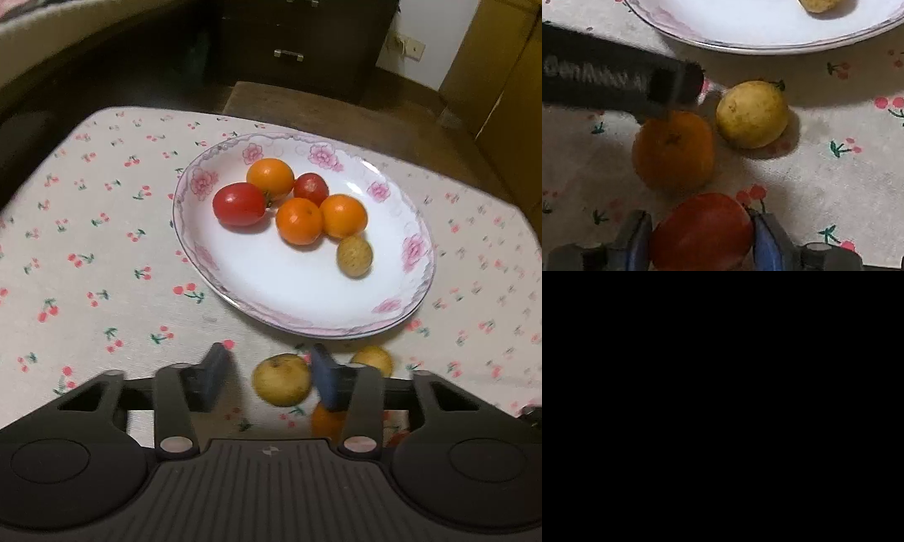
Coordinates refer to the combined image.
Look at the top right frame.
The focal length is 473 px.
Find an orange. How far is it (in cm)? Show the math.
Pixel: (674, 150)
Edges: (631, 153), (716, 153)
Size in pixels = 716 − 631 = 85 px
True size ≈ 3.4 cm
Depth = focal length × true size ÷ size in pixels = 473 × 3.4 ÷ 85 = 18.9 cm
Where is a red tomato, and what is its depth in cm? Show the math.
Pixel: (701, 236)
Edges: (655, 267), (747, 210)
Size in pixels = √((747 − 655)² + (267 − 210)²) = 108 px
True size ≈ 3.3 cm
Depth = focal length × true size ÷ size in pixels = 473 × 3.3 ÷ 108 = 14.5 cm
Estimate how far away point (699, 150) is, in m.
0.185
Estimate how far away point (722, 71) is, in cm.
22.8
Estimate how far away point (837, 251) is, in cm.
9.6
